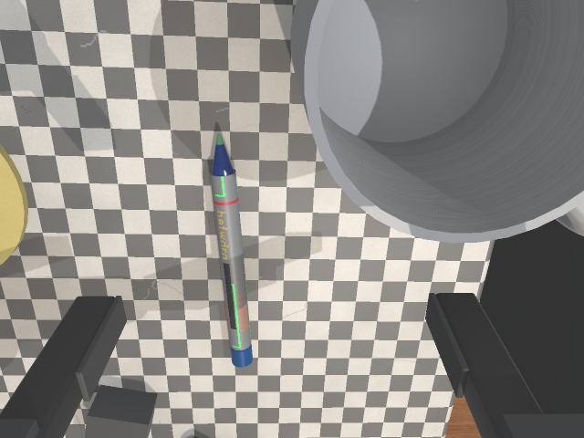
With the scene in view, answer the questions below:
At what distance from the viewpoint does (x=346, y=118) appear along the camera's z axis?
19.8 centimetres

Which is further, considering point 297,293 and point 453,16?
point 297,293

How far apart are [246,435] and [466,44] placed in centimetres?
24.4

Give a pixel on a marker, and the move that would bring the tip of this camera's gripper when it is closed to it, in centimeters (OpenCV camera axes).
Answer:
[231, 255], offset (-2.3, -1.3, 5.9)

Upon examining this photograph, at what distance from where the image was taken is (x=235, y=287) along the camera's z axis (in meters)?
0.224

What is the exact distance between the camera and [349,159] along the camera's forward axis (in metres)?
0.150

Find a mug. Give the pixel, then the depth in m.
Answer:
[448, 110], 0.198 m

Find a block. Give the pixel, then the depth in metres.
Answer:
(120, 413), 0.249 metres

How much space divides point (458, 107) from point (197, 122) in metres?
0.111

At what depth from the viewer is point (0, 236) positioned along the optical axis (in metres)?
0.216

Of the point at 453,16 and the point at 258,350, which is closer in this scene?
the point at 453,16

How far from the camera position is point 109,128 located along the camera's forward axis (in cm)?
20.0

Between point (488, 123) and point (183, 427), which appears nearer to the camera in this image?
point (488, 123)

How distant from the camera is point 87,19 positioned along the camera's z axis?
0.181 meters

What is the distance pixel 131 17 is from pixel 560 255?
70.9 centimetres

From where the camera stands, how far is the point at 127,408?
25.3cm

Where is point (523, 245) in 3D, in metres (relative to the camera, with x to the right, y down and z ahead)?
(0.397, 0.046, 0.805)

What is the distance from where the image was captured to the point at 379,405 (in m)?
0.278

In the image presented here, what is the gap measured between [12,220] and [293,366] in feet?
0.523

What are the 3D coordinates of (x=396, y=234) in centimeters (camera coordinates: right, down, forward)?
(5.1, 0.7, 22.8)
